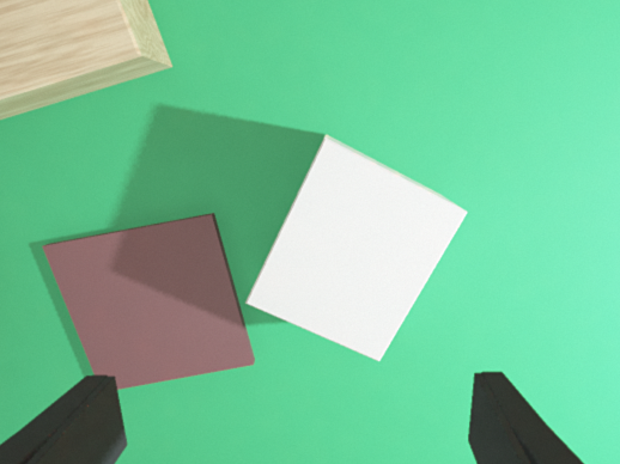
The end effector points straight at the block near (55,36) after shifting 10 cm left and 9 cm up.
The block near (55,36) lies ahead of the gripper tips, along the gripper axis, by 11 cm.
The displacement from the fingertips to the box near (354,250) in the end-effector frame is 1 cm right, 0 cm up and 10 cm forward.
